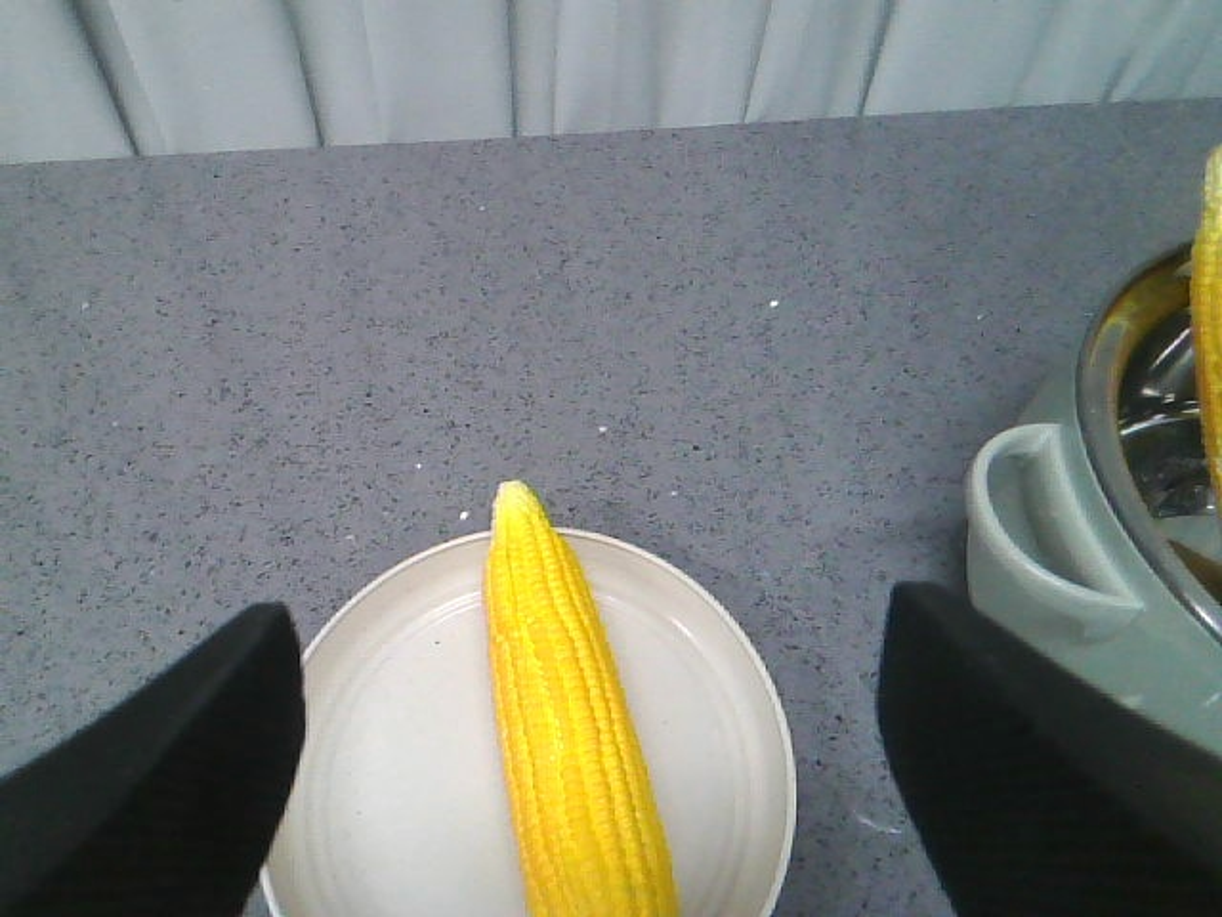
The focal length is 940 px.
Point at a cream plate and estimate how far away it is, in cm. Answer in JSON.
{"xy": [396, 830], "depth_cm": 34.5}
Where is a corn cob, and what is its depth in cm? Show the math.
Position in the image: (587, 826)
Edges: (496, 717), (624, 692)
Size in pixels = sqrt((624 - 496)**2 + (717 - 692)**2) = 130 px
True size ~ 4.7 cm
Distance = focal length * true size / size in pixels = 940 * 4.7 / 130 = 34.0 cm
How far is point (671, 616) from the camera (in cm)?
39.0
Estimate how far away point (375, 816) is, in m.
0.347
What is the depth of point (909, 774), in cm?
10.7
